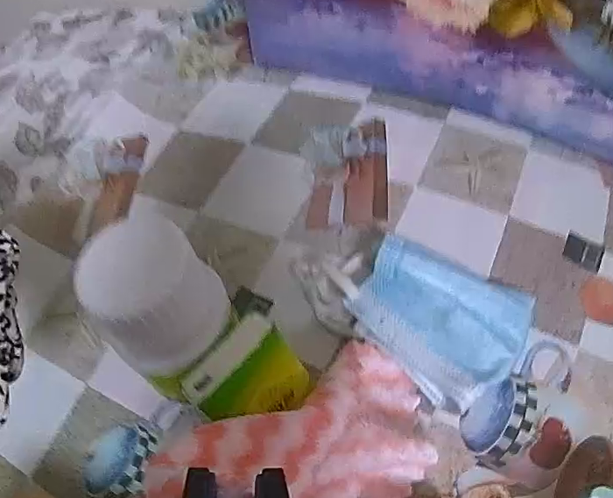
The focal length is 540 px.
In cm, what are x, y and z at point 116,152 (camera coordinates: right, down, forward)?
(-14.3, -7.7, 39.1)

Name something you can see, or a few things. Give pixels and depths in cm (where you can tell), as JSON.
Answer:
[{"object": "green box", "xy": [253, 373], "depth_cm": 22.1}, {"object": "blue face mask", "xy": [446, 320], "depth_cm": 26.0}, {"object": "white-capped bottle", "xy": [152, 285], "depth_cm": 20.2}, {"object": "pink-and-white zigzag cloth", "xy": [306, 451]}]

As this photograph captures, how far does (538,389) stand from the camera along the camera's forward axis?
0.841 feet

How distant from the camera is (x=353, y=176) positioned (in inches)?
13.96

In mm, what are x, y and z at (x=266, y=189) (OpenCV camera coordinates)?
(-26, -40, 359)

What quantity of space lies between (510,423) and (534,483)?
33mm

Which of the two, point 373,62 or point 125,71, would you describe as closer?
point 373,62

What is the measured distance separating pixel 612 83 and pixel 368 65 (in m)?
0.179

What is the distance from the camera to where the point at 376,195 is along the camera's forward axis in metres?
0.343

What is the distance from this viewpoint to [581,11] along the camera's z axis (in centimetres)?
28.4

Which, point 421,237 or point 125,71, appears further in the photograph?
point 125,71

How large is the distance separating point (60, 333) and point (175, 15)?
14.50 inches

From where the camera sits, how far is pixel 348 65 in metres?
0.400

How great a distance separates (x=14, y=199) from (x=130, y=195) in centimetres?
11.8

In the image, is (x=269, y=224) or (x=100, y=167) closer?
(x=269, y=224)

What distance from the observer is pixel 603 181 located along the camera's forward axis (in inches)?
12.83

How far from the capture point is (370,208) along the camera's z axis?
13.29 inches

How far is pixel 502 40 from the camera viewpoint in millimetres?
326
